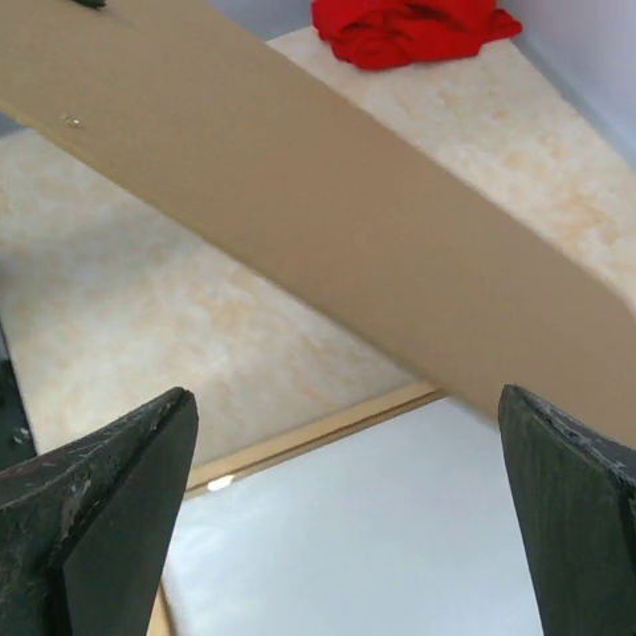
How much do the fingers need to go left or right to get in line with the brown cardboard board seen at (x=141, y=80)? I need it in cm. 7.7 centimetres left
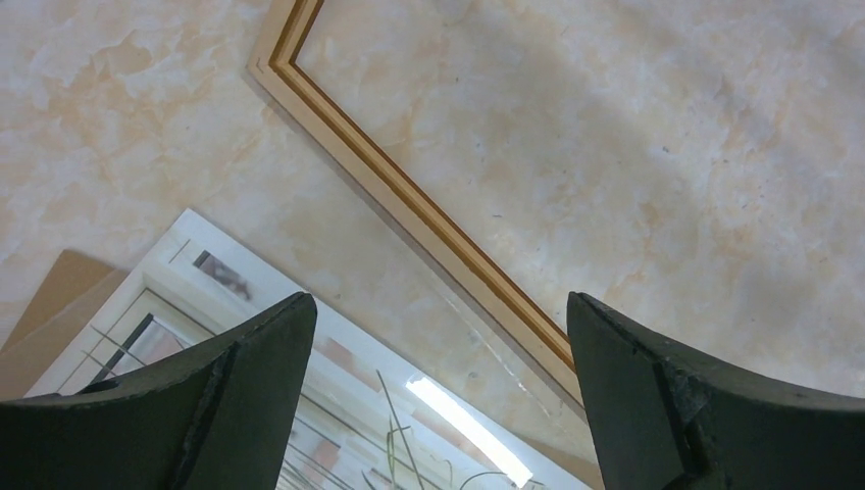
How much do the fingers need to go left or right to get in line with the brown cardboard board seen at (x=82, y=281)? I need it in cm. 22.8 centimetres left
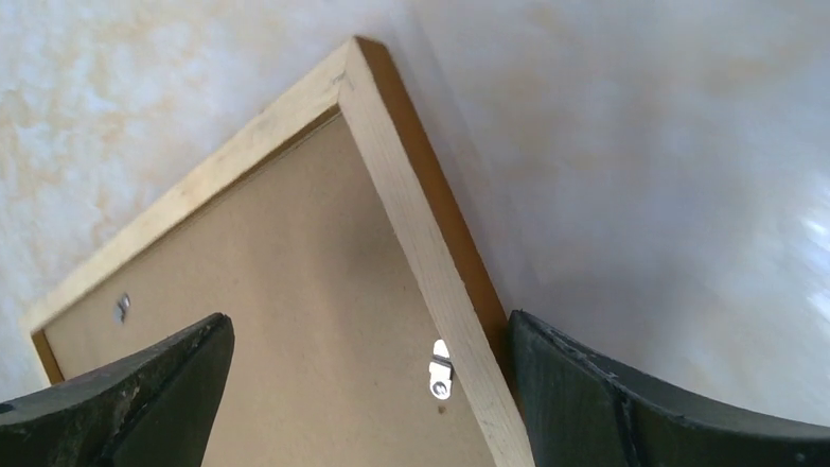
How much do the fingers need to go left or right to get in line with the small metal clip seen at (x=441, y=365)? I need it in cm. 2.6 centimetres right
